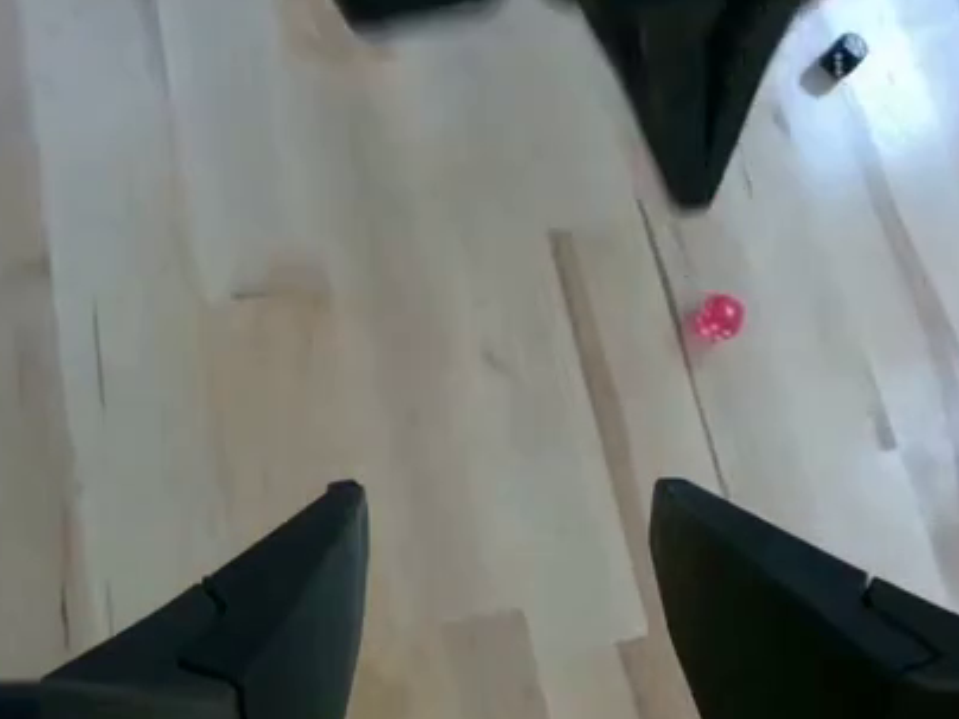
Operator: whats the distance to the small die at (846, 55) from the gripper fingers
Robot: around 34.5 cm
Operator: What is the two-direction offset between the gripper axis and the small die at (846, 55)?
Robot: right by 16.9 cm; up by 7.7 cm
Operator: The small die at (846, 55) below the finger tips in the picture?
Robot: no
